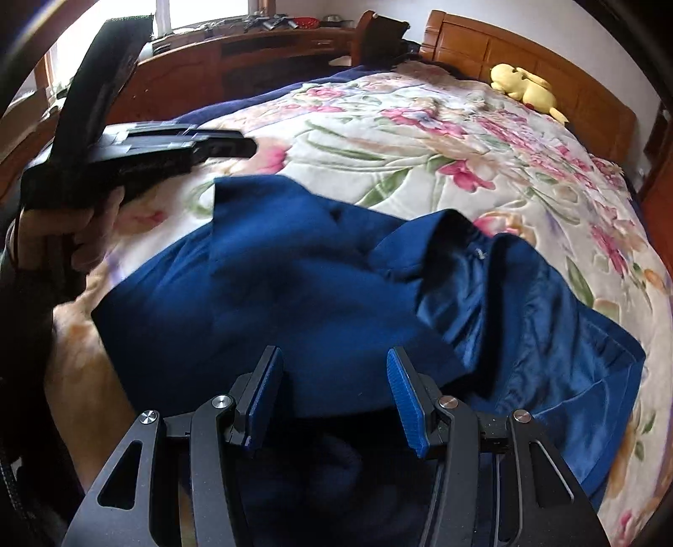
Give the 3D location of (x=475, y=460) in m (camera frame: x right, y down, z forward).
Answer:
(0.036, 0.044, 0.047)

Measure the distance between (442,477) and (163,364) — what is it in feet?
0.440

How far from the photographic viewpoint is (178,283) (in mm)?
148

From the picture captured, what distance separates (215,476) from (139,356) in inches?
3.97

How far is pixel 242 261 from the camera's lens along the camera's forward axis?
156 millimetres

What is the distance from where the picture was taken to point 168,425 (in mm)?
64

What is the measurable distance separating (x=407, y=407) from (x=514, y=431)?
1.55 inches

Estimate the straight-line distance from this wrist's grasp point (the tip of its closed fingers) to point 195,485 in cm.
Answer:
9.6

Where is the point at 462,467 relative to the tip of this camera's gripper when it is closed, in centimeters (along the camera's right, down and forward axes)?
(3.0, 0.8, -8.3)

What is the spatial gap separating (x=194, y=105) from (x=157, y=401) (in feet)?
3.860

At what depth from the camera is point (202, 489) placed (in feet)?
0.129

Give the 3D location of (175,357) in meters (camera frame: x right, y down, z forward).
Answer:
(-0.086, 0.039, 0.117)

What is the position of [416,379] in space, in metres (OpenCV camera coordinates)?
(0.030, 0.034, 0.088)

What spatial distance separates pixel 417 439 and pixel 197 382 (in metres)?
0.106

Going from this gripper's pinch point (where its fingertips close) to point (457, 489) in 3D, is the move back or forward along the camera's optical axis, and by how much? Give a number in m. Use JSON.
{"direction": "back", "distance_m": 0.089}

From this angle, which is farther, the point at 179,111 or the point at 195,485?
the point at 179,111

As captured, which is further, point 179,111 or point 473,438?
point 179,111

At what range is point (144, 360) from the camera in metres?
0.107

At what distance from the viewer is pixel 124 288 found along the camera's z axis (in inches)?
5.26

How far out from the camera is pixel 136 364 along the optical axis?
0.103 metres

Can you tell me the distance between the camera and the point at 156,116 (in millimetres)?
667

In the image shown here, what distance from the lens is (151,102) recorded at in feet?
1.989

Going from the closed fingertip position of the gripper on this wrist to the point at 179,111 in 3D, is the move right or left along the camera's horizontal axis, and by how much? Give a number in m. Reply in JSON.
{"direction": "left", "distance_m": 0.637}

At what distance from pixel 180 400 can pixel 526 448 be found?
0.472 ft
